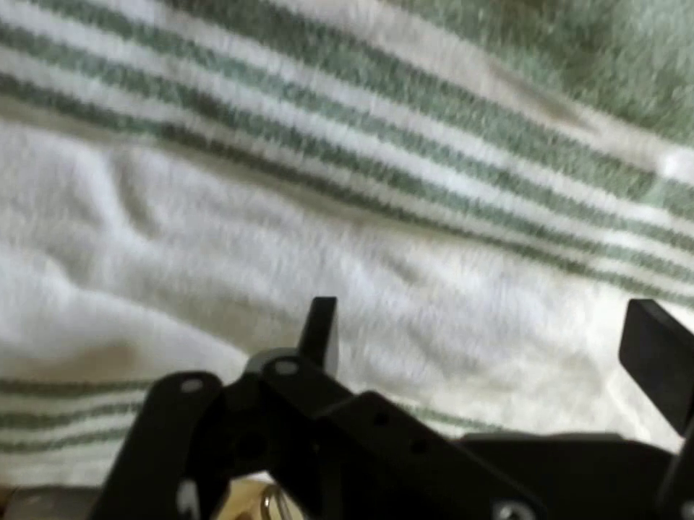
**How far is the surface at [66, 321] located from the surface at [609, 387], in centimetres? Roughly is fine.**
roughly 22 centimetres

**How far is the surface at [538, 241] located from the surface at [346, 188], in centimetres? Roughly is fine.**
roughly 7 centimetres

**How far is the surface at [48, 405] located from the surface at [189, 375], in centimetres? Roughly is fine.**
roughly 11 centimetres

